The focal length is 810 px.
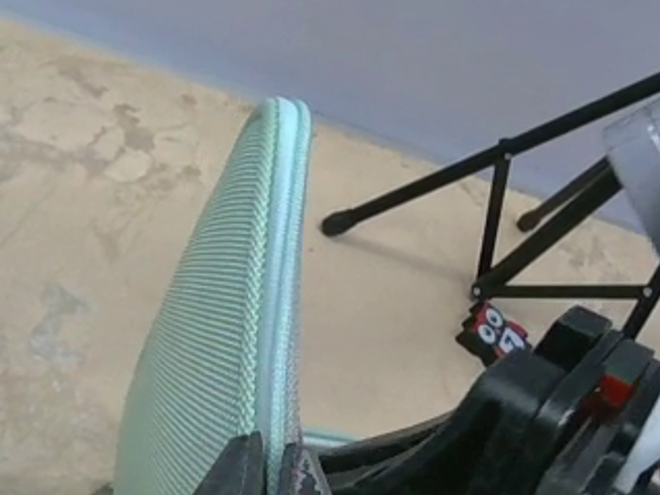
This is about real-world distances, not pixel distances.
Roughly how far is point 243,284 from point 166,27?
56.0cm

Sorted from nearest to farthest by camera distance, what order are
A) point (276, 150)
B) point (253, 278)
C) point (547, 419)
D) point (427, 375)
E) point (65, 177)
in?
point (547, 419)
point (253, 278)
point (276, 150)
point (65, 177)
point (427, 375)

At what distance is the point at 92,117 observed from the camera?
2.000ft

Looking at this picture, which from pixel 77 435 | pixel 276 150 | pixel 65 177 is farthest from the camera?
pixel 65 177

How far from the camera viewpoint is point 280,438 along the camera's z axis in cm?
14.4

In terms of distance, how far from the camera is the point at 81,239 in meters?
0.538

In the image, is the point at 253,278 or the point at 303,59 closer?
the point at 253,278

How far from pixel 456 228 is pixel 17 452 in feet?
1.521

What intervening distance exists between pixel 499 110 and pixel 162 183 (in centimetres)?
36.8

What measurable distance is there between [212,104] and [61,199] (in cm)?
18.6

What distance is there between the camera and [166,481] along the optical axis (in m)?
0.165

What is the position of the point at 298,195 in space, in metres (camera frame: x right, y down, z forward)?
(-0.007, -0.012, 0.191)

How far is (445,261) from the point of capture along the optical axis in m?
0.731

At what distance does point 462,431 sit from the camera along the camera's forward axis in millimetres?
147

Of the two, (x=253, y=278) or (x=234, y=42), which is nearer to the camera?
(x=253, y=278)

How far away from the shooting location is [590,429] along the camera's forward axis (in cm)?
15.0

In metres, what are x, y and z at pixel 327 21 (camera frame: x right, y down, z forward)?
(-0.002, -0.191, 0.708)

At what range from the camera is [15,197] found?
53.0 cm

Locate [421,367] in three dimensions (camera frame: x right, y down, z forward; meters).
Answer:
(0.072, 0.096, 0.635)

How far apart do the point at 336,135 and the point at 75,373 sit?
0.367 meters

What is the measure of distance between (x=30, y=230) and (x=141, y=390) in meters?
0.361

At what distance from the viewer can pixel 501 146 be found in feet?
1.951

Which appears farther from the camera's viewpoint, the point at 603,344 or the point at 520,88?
the point at 520,88
